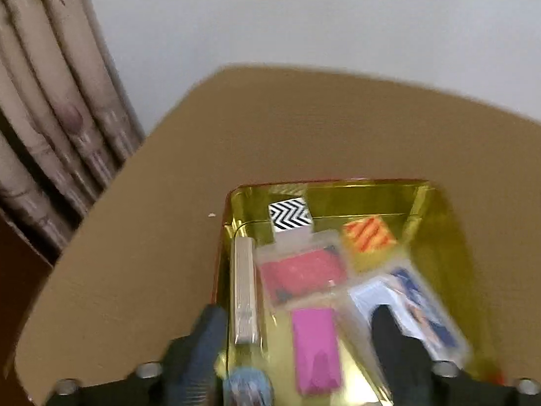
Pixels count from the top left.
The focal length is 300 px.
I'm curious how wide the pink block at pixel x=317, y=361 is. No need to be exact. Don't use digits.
three centimetres
